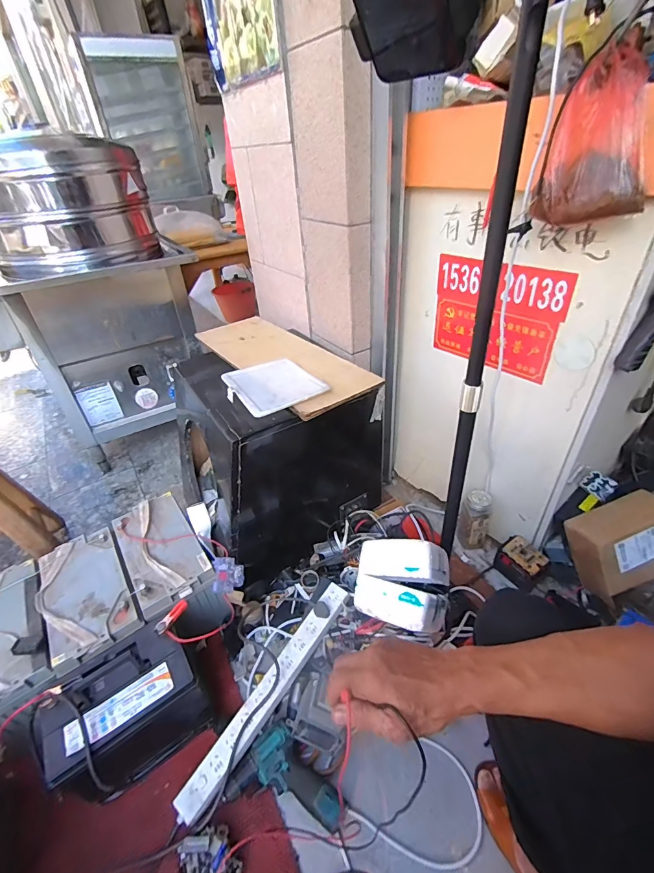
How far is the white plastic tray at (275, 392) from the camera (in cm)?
90.8
